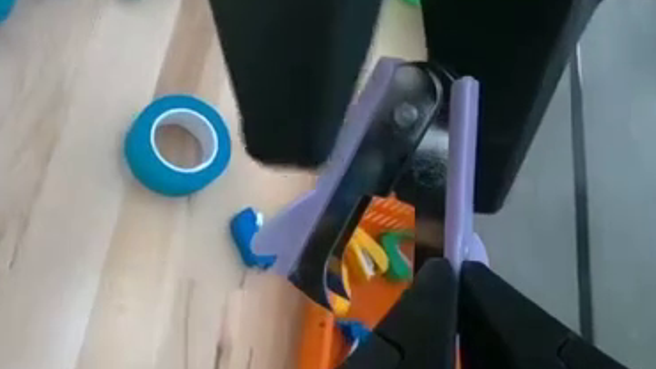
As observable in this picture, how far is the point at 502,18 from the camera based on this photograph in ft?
0.403

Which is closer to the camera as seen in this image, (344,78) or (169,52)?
(344,78)

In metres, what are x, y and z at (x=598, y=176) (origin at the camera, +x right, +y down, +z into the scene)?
(1.063, -0.031, 2.148)

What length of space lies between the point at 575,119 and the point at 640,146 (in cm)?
47.0

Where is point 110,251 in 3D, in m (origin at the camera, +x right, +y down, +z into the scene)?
(-0.128, 0.040, 0.361)

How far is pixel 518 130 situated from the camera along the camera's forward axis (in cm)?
11.5

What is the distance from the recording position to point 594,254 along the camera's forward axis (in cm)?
199.7

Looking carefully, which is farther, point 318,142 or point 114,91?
point 114,91

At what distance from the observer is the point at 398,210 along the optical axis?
1.437 ft

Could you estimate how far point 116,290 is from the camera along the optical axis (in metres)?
0.357

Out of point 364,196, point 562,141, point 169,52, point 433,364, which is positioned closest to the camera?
point 433,364

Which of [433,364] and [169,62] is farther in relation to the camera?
[169,62]

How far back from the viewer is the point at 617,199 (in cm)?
216.9

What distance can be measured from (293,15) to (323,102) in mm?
10

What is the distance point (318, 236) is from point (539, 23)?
0.213 feet

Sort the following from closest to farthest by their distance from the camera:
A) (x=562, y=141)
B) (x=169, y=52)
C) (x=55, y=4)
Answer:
(x=55, y=4)
(x=169, y=52)
(x=562, y=141)

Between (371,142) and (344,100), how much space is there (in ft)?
0.160

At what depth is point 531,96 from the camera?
0.376ft

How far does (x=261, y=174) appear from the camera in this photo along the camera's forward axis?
1.395 feet

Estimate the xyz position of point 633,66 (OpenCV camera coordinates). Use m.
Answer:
(1.430, -0.553, 2.531)

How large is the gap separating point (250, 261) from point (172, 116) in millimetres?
107

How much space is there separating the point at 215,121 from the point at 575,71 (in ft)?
7.226

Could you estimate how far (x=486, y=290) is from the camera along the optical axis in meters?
0.088
